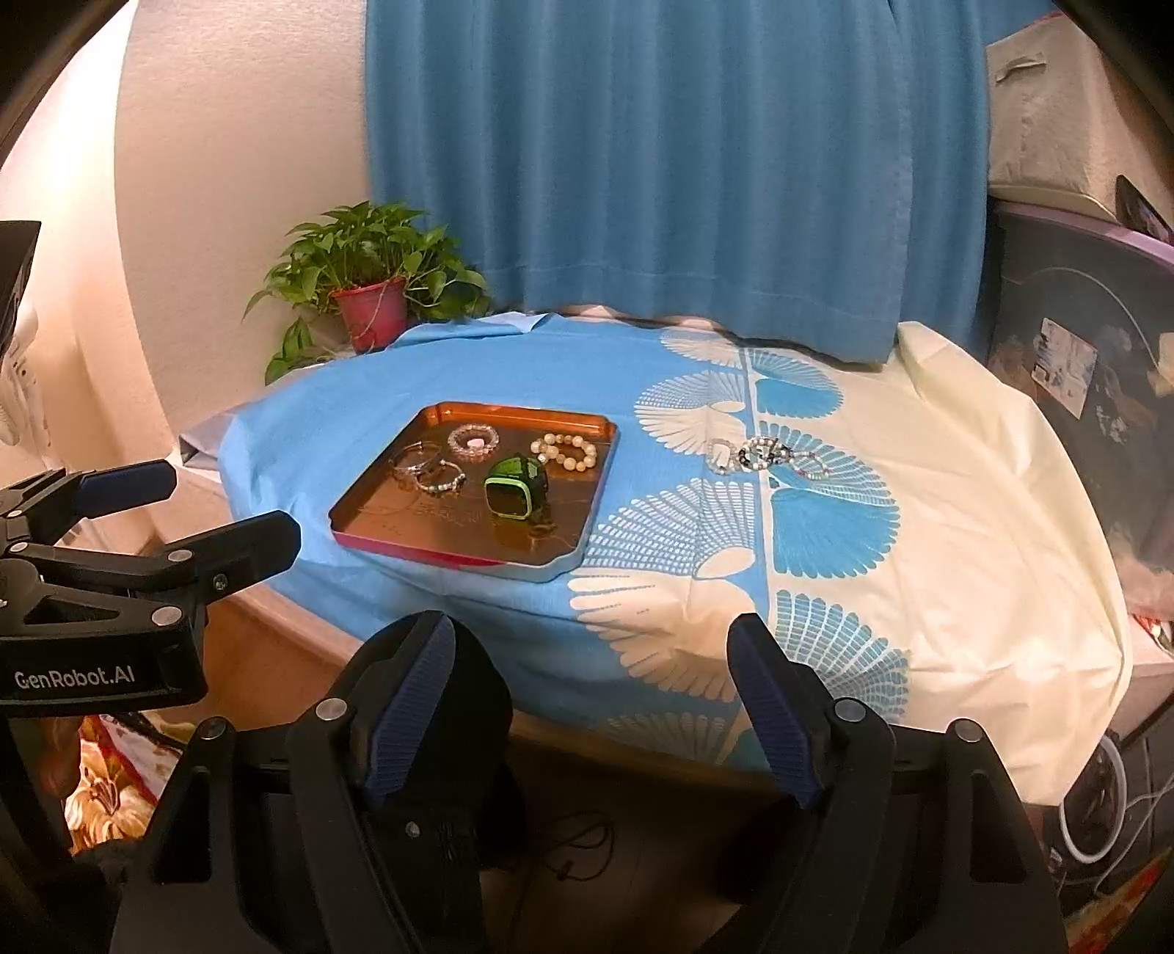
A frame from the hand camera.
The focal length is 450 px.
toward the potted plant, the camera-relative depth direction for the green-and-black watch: farther
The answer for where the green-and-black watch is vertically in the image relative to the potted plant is down.
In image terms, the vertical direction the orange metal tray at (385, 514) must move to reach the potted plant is up.
